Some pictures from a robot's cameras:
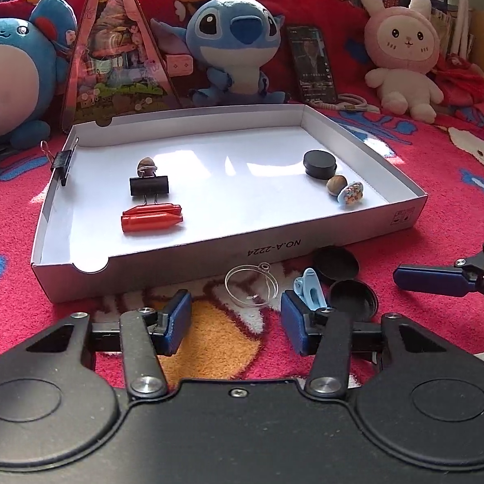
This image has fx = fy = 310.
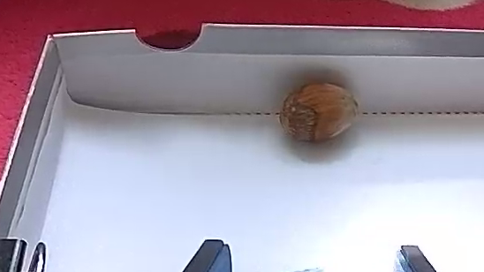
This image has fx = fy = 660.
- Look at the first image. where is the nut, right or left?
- Left.
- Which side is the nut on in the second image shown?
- Right.
